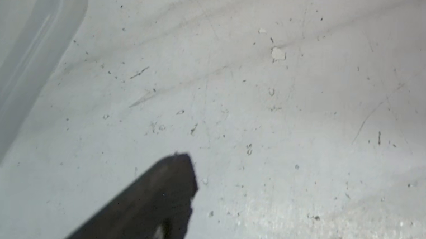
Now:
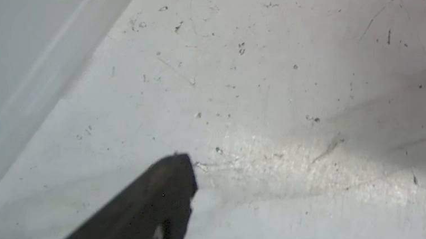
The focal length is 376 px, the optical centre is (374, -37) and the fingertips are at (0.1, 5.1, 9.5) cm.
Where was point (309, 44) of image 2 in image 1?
[309, 146]
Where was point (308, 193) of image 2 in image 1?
out of view
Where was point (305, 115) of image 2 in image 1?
[306, 214]
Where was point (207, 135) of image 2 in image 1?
[219, 233]
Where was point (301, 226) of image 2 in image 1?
out of view
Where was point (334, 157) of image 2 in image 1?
out of view
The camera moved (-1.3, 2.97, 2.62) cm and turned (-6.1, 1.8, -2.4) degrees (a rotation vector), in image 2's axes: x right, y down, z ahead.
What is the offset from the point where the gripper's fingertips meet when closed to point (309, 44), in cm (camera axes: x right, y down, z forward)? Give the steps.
Match in image 1: (309, 146)
Lens distortion: small, but non-square pixels can throw off triangulation
Estimated depth ≈ 17.1 cm
Right of the camera ≈ -3.0 cm
Down from the camera ≈ 3.4 cm
Offset = (right, down, depth) - fingertips = (-3.0, 3.4, 17.1) - (0.1, 5.1, 9.5) = (-3.1, -1.7, 7.6) cm
Is that point where the fingertips would close? no
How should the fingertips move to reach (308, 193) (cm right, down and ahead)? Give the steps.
Match in image 1: out of view, so can't triangulate
Estimated depth ≈ 16.4 cm
Right of the camera ≈ -2.9 cm
Down from the camera ≈ 9.4 cm
Offset = (right, down, depth) - fingertips = (-2.9, 9.4, 16.4) - (0.1, 5.1, 9.5) = (-3.0, 4.3, 6.9) cm
Is that point where the fingertips would close? no
